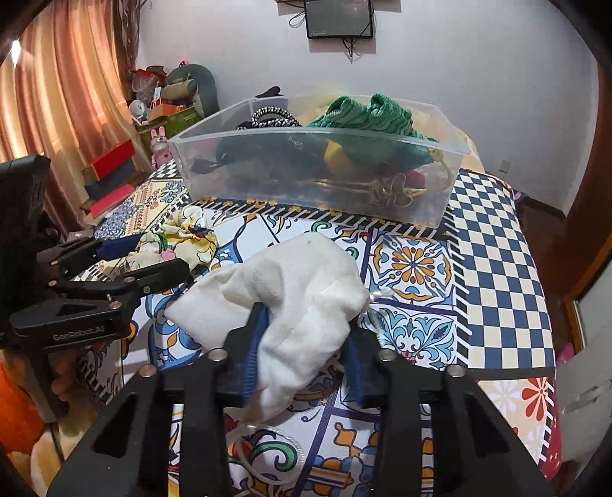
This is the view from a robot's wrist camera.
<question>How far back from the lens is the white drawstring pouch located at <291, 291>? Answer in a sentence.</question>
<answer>The depth of the white drawstring pouch located at <291, 291> is 0.098 m.</answer>
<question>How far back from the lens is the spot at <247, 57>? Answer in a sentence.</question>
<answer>The depth of the spot at <247, 57> is 1.194 m.</answer>
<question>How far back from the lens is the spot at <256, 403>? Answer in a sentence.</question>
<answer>The depth of the spot at <256, 403> is 0.085 m.</answer>
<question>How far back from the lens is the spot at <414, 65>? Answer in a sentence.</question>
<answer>The depth of the spot at <414, 65> is 0.956 m.</answer>
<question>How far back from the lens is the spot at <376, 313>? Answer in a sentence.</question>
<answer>The depth of the spot at <376, 313> is 0.129 m.</answer>
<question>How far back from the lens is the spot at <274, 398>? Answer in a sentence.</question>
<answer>The depth of the spot at <274, 398> is 0.085 m.</answer>
